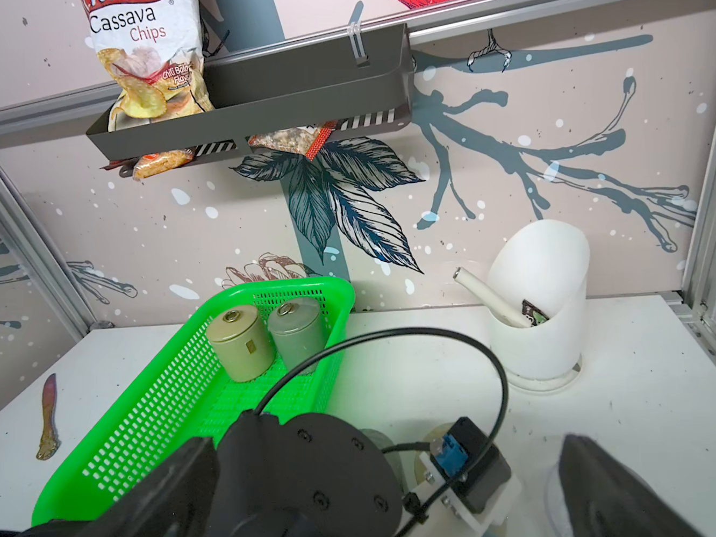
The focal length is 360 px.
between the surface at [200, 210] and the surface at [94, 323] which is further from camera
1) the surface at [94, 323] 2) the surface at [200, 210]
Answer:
1
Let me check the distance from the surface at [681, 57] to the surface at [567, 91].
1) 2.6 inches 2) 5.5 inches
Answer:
2
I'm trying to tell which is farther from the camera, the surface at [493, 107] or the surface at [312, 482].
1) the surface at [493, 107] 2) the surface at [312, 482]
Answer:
1
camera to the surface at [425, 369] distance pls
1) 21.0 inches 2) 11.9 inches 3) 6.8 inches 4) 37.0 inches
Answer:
1
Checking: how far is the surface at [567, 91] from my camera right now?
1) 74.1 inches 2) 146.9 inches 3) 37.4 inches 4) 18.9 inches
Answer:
4
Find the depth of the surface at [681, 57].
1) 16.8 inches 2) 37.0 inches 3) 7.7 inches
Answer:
1
